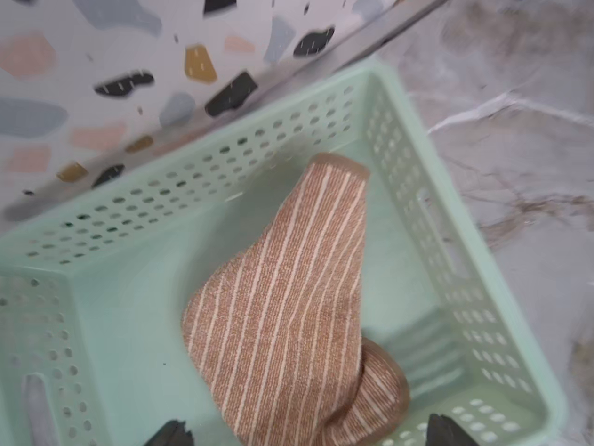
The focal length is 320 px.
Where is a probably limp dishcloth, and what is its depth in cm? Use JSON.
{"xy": [310, 391], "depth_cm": 24.2}
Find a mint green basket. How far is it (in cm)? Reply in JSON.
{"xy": [81, 287], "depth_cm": 29.3}
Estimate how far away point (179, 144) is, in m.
0.318
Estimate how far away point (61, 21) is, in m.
0.186
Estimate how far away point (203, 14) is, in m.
0.231
